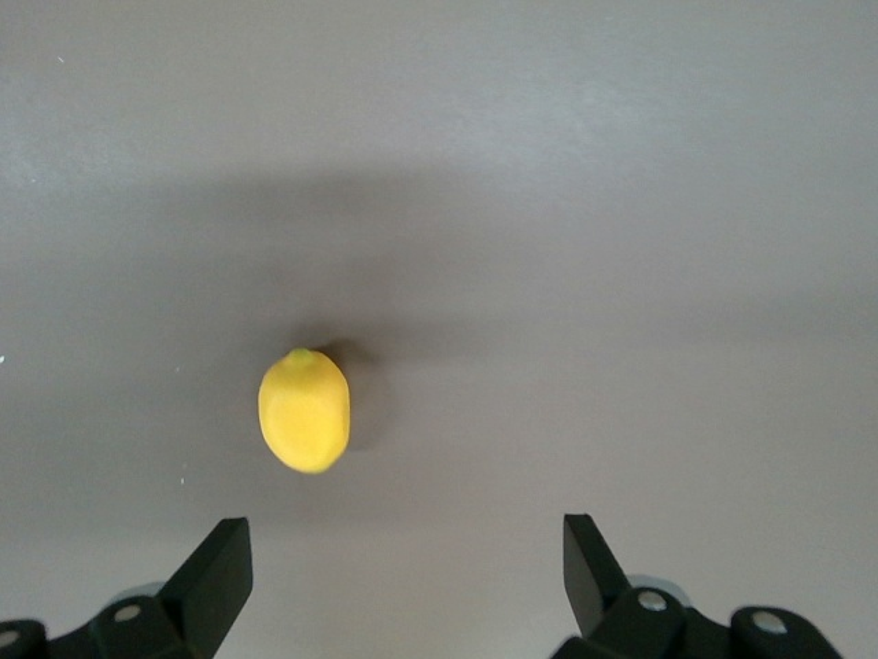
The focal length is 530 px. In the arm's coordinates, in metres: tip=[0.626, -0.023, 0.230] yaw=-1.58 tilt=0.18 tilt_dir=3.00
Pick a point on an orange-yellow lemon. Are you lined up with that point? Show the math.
Orange-yellow lemon: at (305, 409)
Going straight down, the gripper lands at: (431, 321)
Gap right in the picture ≈ -0.082 m
Gap up in the picture ≈ -0.045 m
Picture right, in the arm's axes = (cos(yaw), sin(yaw)) = (cos(-1.58), sin(-1.58)) = (-0.009, -1.000)
Picture up, in the arm's axes = (-sin(yaw), cos(yaw)) = (1.000, -0.009)
Move = gap right · picture right + gap up · picture up = -0.082 · (-0.009, -1.000) + (-0.045) · (1.000, -0.009) = (-0.044, 0.082) m
Goal = tip + move = (0.626, -0.023) + (-0.044, 0.082) = (0.582, 0.059) m
Length of the move = √((-0.044)² + 0.082²) = 0.093 m
Lined up (within 0.02 m)? 0.093 ≥ 0.02, so no
